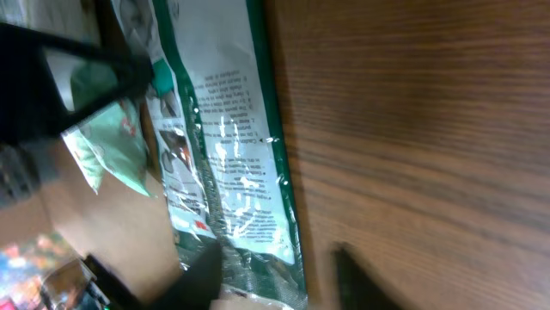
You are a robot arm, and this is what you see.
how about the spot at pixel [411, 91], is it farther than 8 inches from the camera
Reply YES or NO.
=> NO
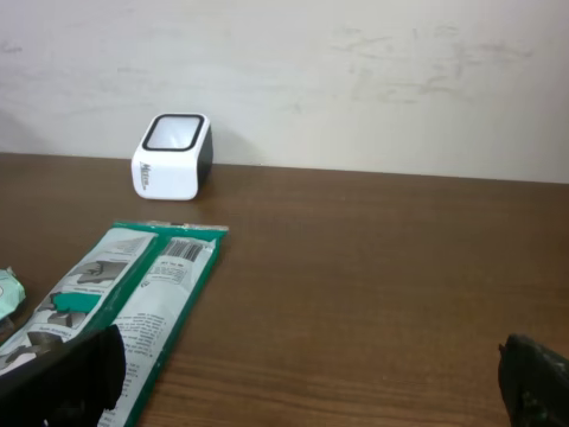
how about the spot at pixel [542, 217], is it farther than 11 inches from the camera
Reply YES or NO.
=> YES
